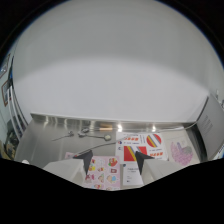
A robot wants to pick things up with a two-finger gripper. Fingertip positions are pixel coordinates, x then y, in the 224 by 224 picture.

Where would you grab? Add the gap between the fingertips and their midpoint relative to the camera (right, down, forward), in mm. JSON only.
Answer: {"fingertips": [[101, 138], [113, 138]], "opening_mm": 48, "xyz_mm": [-19, 108, 358]}

